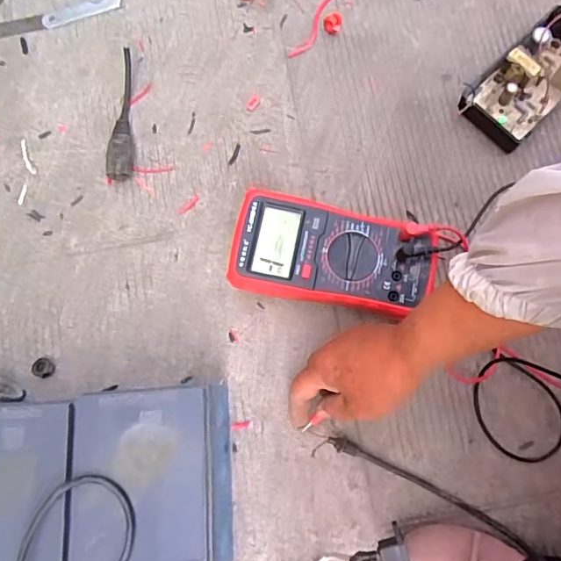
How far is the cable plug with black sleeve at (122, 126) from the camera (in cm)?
52.2
